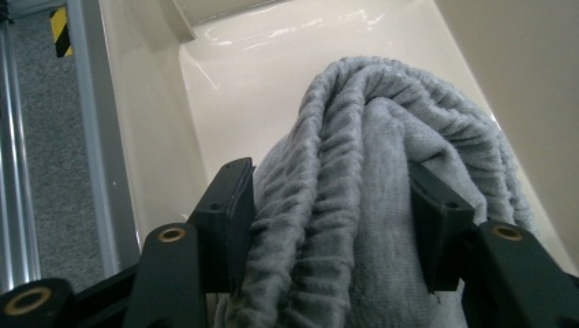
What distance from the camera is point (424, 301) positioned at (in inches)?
2.87

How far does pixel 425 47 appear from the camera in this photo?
0.626ft

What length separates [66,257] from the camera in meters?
0.840

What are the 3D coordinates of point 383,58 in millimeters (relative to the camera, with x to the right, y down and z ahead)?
(60, -68, 190)

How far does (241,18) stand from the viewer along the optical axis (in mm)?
197

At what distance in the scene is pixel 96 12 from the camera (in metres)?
0.102

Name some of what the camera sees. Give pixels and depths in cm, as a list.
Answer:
- bunched grey cloth (372,198): 8.1 cm

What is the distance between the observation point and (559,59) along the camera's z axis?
13.5cm

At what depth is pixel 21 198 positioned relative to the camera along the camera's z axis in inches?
35.01

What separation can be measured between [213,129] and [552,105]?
0.178 meters

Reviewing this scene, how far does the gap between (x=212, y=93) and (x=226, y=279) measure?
0.139m

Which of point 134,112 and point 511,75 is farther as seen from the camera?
point 511,75

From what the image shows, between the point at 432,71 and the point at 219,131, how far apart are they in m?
0.139

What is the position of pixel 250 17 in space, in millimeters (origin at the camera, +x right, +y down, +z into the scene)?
(-26, -98, 198)

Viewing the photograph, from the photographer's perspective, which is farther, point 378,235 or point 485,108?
point 485,108

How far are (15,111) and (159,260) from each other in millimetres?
1259

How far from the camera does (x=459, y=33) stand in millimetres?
185

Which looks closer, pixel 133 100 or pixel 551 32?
pixel 133 100
